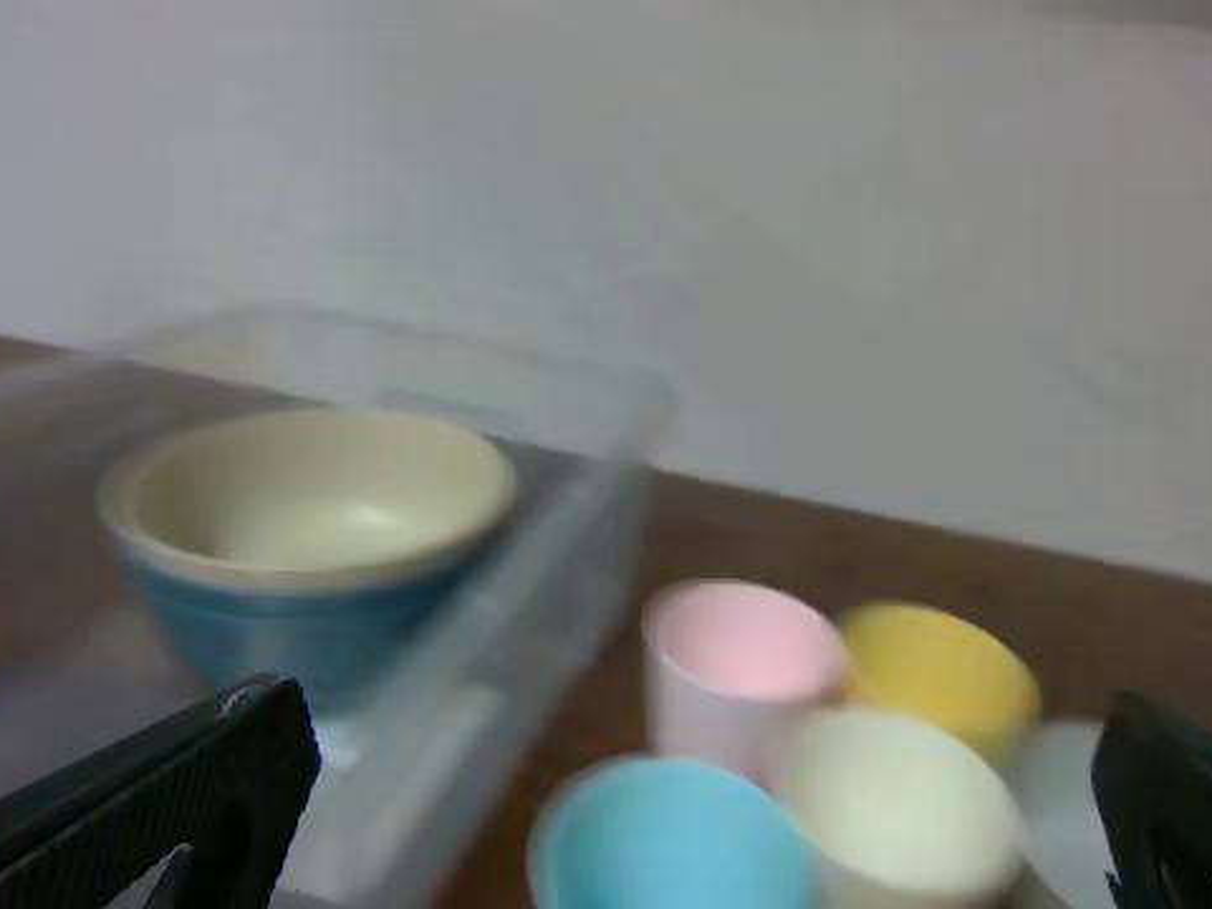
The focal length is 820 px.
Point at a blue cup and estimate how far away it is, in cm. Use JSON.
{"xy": [662, 834], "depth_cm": 27.2}
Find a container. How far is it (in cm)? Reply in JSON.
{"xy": [536, 544], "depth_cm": 28.1}
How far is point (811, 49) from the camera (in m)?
0.53
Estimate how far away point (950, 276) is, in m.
0.56
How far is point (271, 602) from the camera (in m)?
0.31
